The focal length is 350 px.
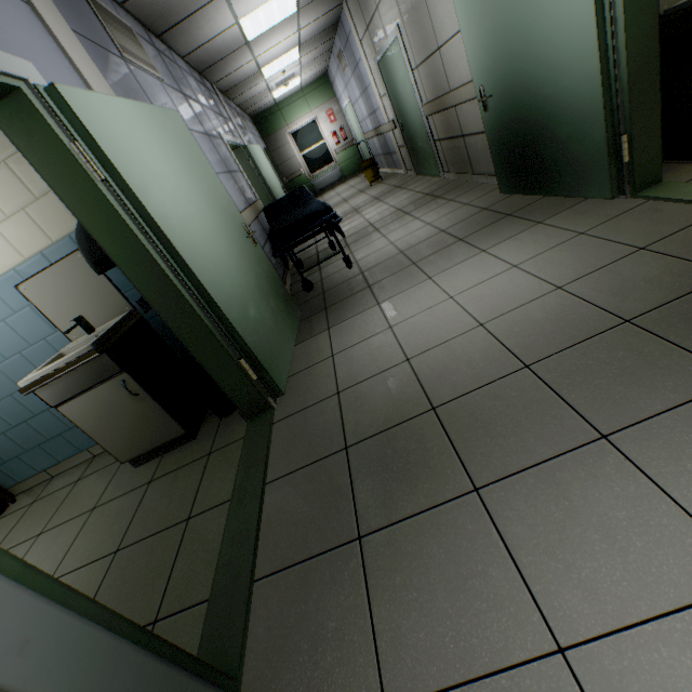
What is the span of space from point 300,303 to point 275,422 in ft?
6.73

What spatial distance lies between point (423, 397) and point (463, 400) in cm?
22

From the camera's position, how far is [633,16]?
2018 mm

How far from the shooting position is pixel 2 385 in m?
2.86

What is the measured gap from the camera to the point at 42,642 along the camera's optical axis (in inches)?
28.7

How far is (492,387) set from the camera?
1.70 m

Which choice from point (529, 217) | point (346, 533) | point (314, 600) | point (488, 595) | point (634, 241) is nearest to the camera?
point (488, 595)

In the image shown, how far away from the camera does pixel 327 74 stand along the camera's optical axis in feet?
38.9

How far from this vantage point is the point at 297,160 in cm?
1301

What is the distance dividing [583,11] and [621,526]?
286 cm

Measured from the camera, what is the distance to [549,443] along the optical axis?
1.34 m

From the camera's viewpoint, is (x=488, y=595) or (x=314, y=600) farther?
(x=314, y=600)

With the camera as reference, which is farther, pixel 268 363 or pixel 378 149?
pixel 378 149

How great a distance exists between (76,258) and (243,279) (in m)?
1.15

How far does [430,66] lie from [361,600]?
576 centimetres

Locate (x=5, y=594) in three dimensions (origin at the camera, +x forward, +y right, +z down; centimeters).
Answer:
(71, -70, 51)

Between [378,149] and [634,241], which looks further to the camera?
[378,149]

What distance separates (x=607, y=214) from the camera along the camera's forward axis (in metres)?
2.51

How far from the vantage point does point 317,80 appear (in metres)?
11.9

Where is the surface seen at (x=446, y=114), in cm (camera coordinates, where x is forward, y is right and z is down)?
(478, 138, -320)

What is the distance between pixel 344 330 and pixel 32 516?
301cm

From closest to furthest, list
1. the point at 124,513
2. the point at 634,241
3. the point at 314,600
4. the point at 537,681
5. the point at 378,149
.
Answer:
the point at 537,681 < the point at 314,600 < the point at 634,241 < the point at 124,513 < the point at 378,149

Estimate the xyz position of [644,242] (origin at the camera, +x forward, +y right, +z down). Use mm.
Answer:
(2057, 1777, -614)
